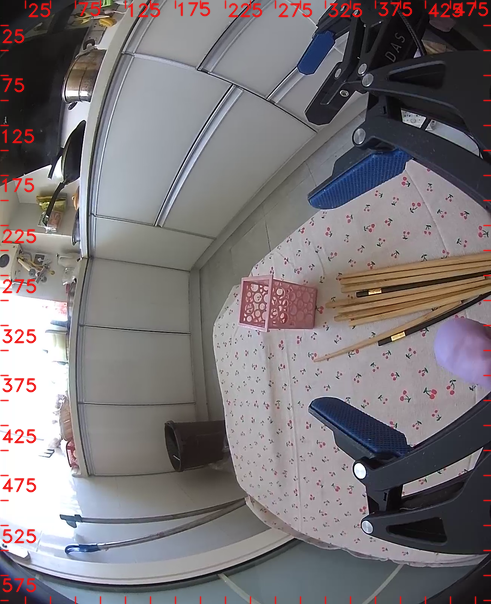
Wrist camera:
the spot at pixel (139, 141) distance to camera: 55 cm
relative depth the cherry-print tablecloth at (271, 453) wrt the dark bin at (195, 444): -46 cm
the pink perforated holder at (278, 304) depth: 32 cm
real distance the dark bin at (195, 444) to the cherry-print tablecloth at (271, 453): 61 cm
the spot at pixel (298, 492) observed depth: 33 cm
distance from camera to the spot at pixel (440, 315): 20 cm
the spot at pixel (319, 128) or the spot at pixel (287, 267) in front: the spot at pixel (287, 267)
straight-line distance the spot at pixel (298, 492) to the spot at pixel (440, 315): 39 cm
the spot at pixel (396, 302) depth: 24 cm
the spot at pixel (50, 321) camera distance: 126 cm
